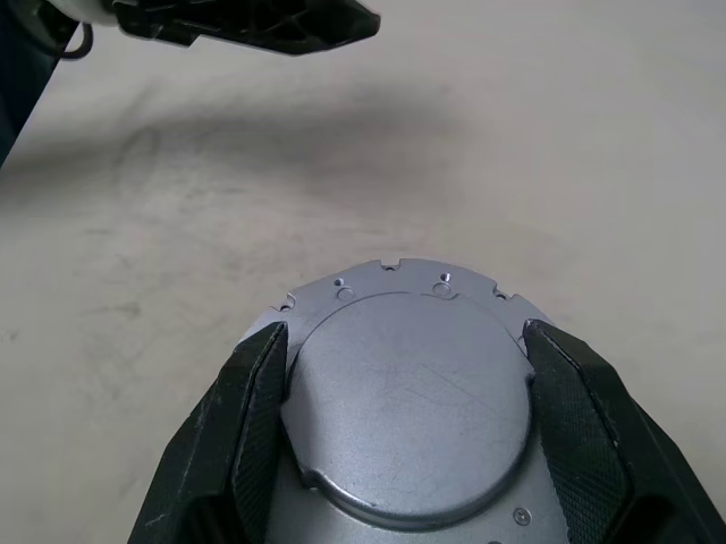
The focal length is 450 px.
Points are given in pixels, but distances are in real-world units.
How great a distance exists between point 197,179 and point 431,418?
17.9 cm

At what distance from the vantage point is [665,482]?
6.1cm

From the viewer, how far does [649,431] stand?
2.67 inches

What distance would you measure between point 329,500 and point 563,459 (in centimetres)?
4.3

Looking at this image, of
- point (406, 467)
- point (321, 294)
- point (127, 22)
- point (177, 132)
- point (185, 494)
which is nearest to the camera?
point (185, 494)

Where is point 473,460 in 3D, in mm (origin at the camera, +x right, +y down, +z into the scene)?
(22, 36, 85)

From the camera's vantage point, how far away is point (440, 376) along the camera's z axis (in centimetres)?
9.7

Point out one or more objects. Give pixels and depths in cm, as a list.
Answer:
- lid [407,409]: 9.2 cm

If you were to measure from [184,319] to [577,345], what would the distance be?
0.137m

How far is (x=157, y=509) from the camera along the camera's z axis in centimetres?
6.0

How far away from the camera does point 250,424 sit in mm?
72

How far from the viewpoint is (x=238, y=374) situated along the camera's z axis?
0.261 feet

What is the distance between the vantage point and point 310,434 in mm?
89

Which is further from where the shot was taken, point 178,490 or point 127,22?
point 127,22

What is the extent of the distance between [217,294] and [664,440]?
15.1 centimetres

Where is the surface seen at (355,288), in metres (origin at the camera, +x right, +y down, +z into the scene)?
(0.000, 0.004, 0.116)

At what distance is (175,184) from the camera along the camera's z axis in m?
0.222

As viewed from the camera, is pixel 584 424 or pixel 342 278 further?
pixel 342 278
